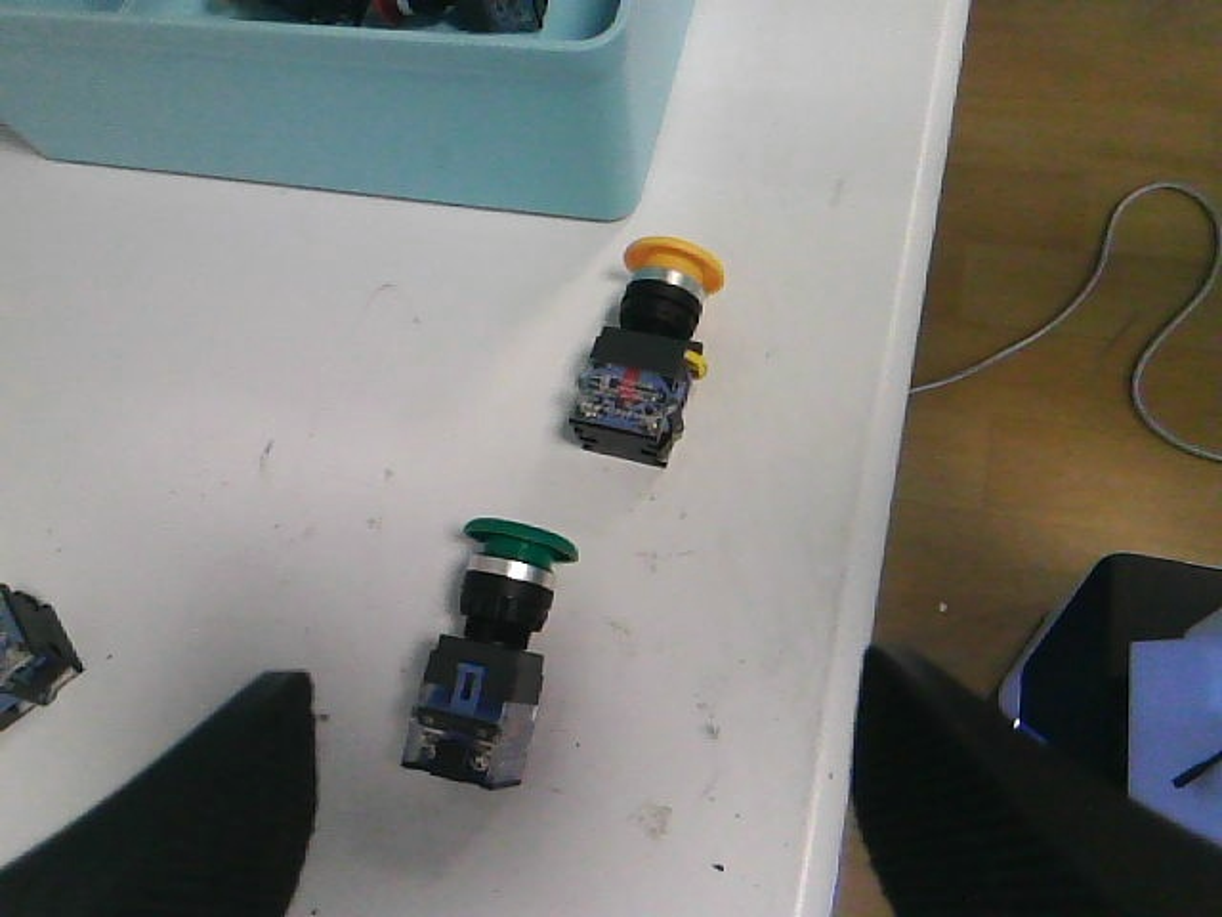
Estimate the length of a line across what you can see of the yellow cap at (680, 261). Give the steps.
True size ≈ 3.5 cm
Edges: (628, 247), (724, 274)
Size in the image = √((724 - 628)² + (274 - 247)²) = 100 px
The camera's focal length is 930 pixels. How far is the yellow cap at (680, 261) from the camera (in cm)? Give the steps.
Depth = focal length × true size / size in the image = 930 × 3.5 / 100 = 32.5 cm
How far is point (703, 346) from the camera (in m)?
0.350
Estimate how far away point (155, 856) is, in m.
0.072
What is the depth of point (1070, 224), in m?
1.283
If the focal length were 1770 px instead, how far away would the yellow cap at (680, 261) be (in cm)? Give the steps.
Depth = focal length × true size / size in the image = 1770 × 3.5 / 100 = 62.0 cm
